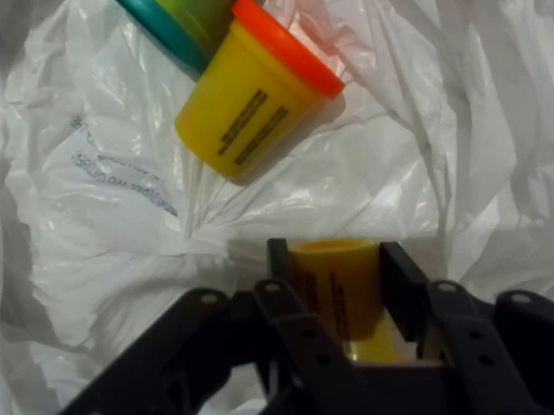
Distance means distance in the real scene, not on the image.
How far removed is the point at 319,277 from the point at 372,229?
58 mm

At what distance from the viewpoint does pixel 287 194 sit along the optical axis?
7.82 inches

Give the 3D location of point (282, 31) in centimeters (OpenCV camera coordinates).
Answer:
(0.2, -5.9, 14.1)

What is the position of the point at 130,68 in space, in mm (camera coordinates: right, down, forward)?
(-66, -63, 189)

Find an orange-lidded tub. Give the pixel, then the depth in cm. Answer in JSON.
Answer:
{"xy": [250, 109], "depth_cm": 15.5}

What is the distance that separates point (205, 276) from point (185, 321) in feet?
0.336

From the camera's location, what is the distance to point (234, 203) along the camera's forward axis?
199 mm

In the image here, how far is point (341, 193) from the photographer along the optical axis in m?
0.197

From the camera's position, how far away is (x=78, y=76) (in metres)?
0.188

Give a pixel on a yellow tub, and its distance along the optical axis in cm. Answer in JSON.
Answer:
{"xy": [340, 282], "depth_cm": 14.9}

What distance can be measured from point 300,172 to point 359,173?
2.7 cm

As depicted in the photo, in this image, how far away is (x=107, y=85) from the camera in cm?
19.0

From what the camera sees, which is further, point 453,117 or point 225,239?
point 225,239

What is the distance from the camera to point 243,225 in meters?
0.201

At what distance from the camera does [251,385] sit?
0.209m

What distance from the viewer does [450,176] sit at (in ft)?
0.591

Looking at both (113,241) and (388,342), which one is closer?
(388,342)

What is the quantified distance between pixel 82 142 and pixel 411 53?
14.9 cm

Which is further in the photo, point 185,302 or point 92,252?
point 92,252

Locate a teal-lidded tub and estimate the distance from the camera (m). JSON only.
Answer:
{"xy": [178, 29], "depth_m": 0.148}
